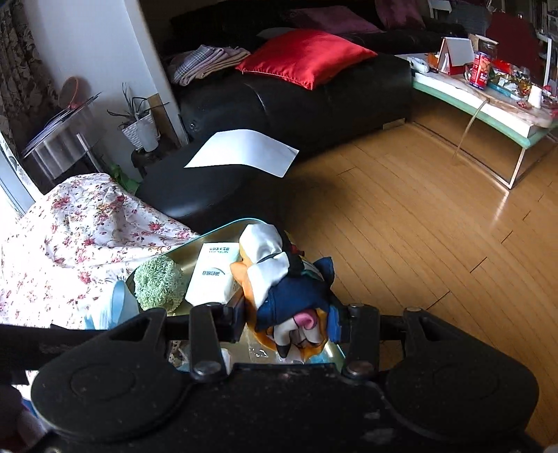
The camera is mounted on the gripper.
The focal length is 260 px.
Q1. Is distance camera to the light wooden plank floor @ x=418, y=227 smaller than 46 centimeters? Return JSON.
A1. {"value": false}

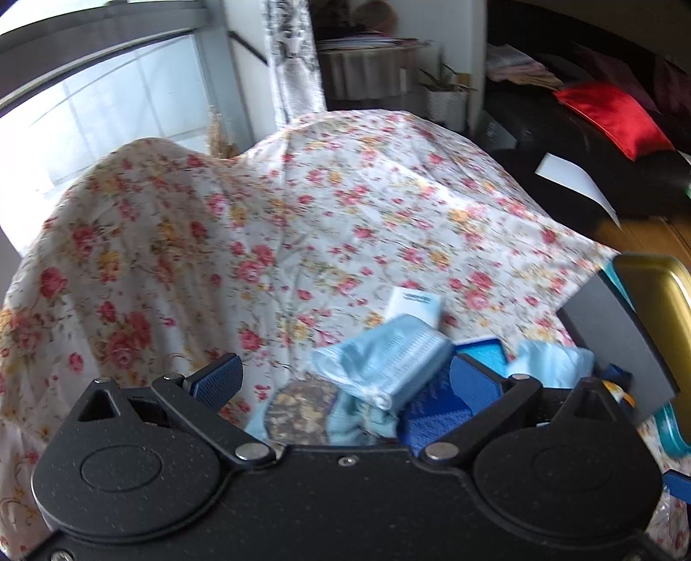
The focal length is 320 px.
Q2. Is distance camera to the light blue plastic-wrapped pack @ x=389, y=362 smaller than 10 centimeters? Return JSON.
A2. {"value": false}

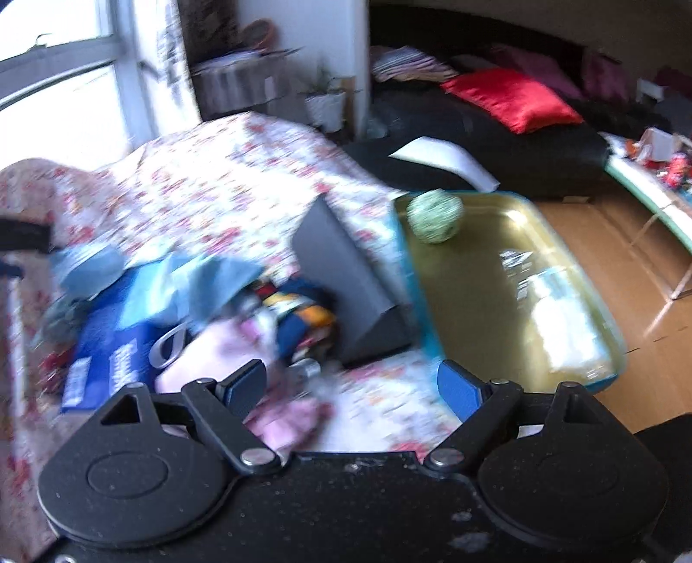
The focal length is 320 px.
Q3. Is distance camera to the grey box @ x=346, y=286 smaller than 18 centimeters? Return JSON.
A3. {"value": false}

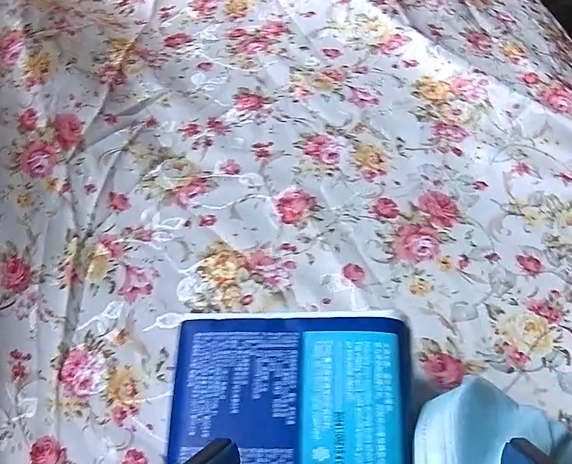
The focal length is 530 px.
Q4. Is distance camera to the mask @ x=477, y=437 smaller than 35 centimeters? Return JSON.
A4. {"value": true}

